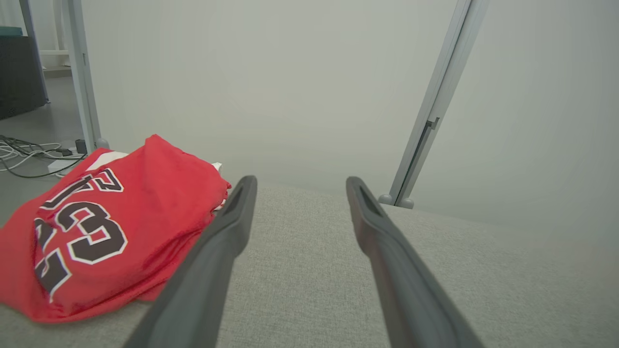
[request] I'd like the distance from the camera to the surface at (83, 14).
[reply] 612 mm.
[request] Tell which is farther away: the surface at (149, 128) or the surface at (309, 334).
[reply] The surface at (149, 128).
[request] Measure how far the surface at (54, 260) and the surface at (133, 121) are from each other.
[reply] 689 mm.
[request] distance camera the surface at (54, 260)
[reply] 187 mm.
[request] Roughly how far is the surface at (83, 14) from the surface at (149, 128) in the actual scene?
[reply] 347 mm.
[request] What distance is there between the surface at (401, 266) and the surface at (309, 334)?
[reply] 190 mm.
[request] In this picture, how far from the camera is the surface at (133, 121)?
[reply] 739 mm.
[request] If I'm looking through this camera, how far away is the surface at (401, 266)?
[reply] 66 mm.
